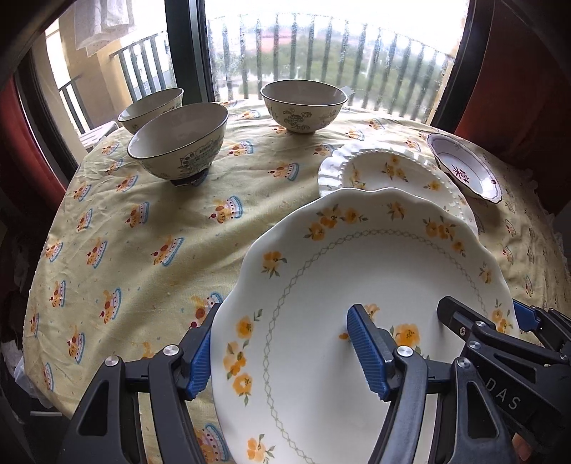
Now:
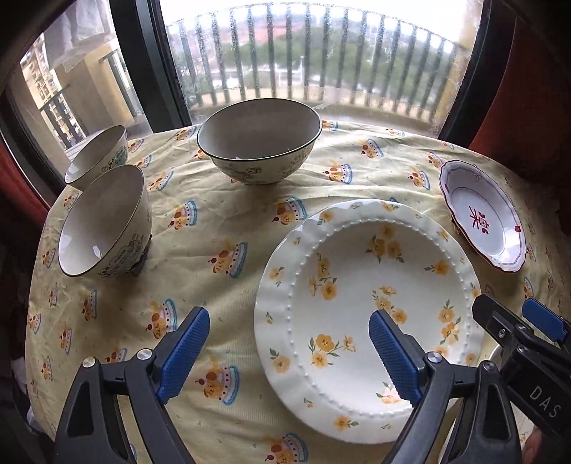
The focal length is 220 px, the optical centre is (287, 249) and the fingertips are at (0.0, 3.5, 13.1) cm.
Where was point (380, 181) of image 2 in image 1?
[385, 141]
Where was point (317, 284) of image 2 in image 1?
[353, 182]
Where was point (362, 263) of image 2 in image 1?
[379, 179]
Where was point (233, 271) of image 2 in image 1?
[290, 176]
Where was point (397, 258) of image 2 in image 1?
[403, 179]
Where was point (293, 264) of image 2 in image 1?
[339, 164]
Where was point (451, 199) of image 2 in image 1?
[437, 157]
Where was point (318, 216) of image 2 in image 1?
[349, 145]
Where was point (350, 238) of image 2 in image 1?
[370, 161]
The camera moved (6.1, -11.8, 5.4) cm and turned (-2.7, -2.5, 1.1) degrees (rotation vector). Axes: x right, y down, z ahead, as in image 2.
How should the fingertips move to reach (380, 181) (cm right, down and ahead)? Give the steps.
In image 1: (385, 141)
Lens distortion: too large to triangulate
Estimated depth: about 24.9 cm
Right of the camera: about 11.7 cm
Down from the camera: about -8.6 cm
From the fingertips = (right, down, depth) - fingertips = (11.7, -8.6, 24.9) - (0.0, 3.5, 13.1) = (11.7, -12.1, 11.8) cm
Is that point where the fingertips would close? no
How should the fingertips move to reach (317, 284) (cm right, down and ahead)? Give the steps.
In image 1: (353, 182)
Lens distortion: small
Corrected for the turn = (353, 182) rotated by (2.7, 2.5, -1.1) degrees = (363, 168)
Parallax in y = 168 - 284 = -116 px
Pixels from centre = 168 - 249 = -81 px
Depth = (focal length * move down - pixels from centre * move ahead) / parallax = (220 * (-11.8) - (-81) * 5.4) / (-116) = (-2596 - (-437.4)) / (-116) = -2158.6 / (-116) = 18.6 cm
Right of the camera = (x - centre x) * depth / focal length = (317 - 287) * 18.6 / 220 = 2.5 cm
Down from the camera = (y - centre y) * depth / focal length = (284 - 249) * 18.6 / 220 = 3.0 cm
From the fingertips = (right, down, depth) - fingertips = (2.5, 3.0, 18.6) - (0.0, 3.5, 13.1) = (2.5, -0.5, 5.5) cm
Is that point where the fingertips would close? no
